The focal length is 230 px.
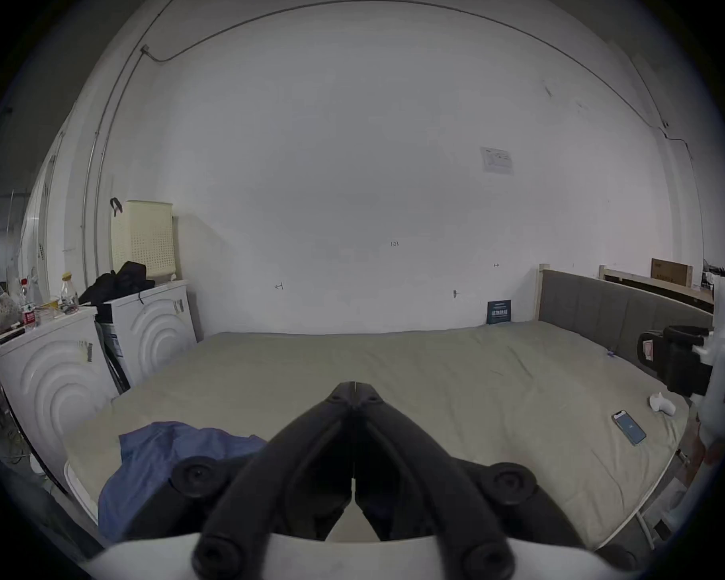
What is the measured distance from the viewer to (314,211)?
1115mm

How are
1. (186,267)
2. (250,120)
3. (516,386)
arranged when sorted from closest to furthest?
(516,386), (250,120), (186,267)

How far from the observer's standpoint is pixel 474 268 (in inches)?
45.82

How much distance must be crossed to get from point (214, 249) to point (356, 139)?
3.365ft

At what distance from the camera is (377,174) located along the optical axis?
3.539 feet

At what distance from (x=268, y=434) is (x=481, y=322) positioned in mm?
1223

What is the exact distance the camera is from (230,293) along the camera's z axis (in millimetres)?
1194

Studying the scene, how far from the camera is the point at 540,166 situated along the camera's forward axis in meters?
1.04

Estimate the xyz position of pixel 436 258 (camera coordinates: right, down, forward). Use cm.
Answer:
(39.6, -17.0, 115.5)

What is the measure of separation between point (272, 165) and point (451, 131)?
103.2cm

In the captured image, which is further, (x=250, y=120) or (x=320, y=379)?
(x=250, y=120)

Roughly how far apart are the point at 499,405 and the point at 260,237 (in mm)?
1292

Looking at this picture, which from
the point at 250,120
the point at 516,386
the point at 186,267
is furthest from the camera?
the point at 186,267

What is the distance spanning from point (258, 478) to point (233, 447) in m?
0.55

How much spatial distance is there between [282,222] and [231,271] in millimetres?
426

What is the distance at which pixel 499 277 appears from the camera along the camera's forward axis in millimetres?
1171

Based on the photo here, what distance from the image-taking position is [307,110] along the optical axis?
1.00 m

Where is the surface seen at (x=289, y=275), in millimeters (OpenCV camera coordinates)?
(-394, -80, 1174)

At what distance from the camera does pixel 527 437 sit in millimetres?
369

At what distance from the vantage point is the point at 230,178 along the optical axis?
3.519 ft

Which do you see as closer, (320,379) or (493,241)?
(320,379)

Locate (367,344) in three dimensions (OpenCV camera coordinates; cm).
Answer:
(2.4, 24.7, 101.2)
